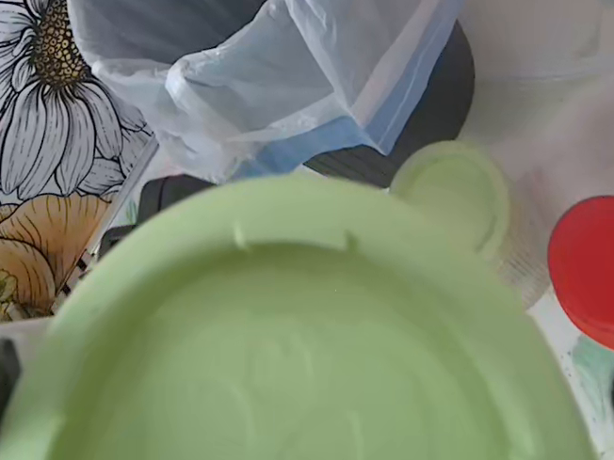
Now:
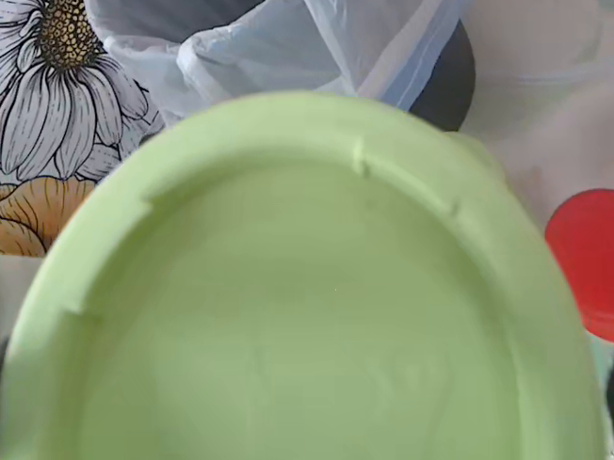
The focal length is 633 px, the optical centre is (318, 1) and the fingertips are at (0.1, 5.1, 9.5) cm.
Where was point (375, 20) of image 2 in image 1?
[366, 33]
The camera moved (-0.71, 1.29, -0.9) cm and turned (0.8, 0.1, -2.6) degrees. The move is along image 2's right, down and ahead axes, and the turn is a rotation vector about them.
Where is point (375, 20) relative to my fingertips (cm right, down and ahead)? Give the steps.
In image 1: (366, 33)
Lens distortion: small
With the camera's turn undone = (366, 33) rotated by (-0.8, -0.1, 2.6) degrees = (363, 44)
Shift in y = 44 − 20 = 24 px
Pixels from centre = 44 − 1 = 43 px
Depth = (focal length × move down − pixels from centre × move ahead) ÷ shift = (633 × 1.29 − 43 × (-0.9)) ÷ 24 = (816.57 − (-38.7)) ÷ 24 = 855.27 ÷ 24 = 35.6 cm
Right of the camera = (x − centre x) × depth ÷ focal length = (375 − 318) × 35.6 ÷ 633 = 3.2 cm
Down from the camera = (y − centre y) × depth ÷ focal length = (20 − 1) × 35.6 ÷ 633 = 1.1 cm
From the fingertips = (right, down, depth) − fingertips = (3.2, 1.1, 35.6) − (0.1, 5.1, 9.5) = (3.1, -4.0, 26.1) cm
Between the fingers? no
